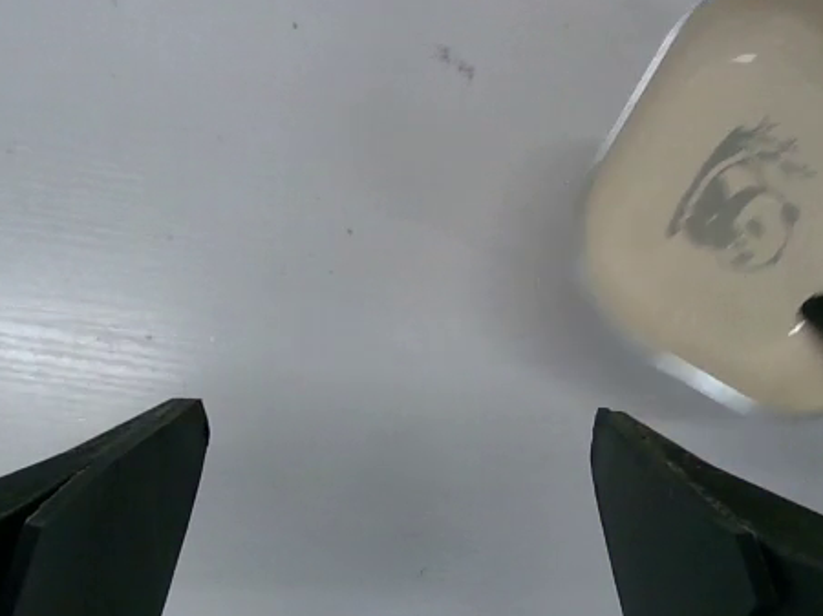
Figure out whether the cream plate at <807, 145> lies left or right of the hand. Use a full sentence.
For alignment with the cream plate at <807, 145>, the direction of travel is right.
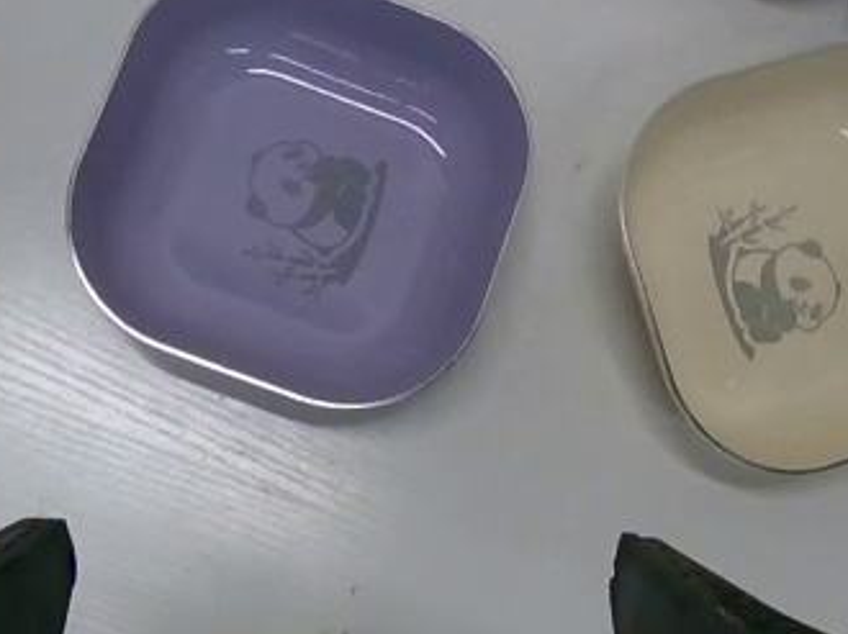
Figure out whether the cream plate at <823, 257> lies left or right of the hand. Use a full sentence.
For alignment with the cream plate at <823, 257>, the direction of travel is right.
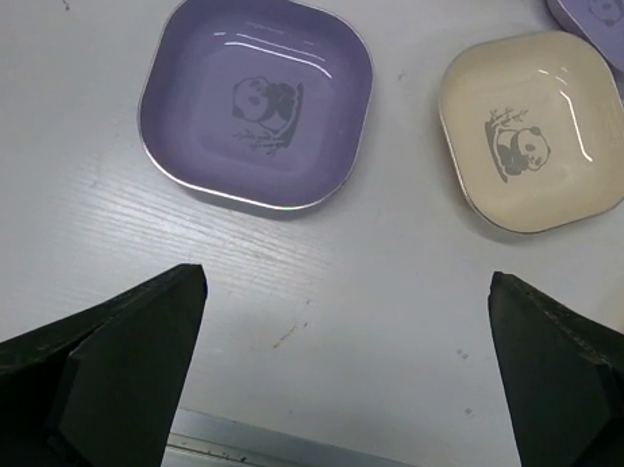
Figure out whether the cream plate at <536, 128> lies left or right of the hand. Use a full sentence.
For alignment with the cream plate at <536, 128>, the direction of travel is right.
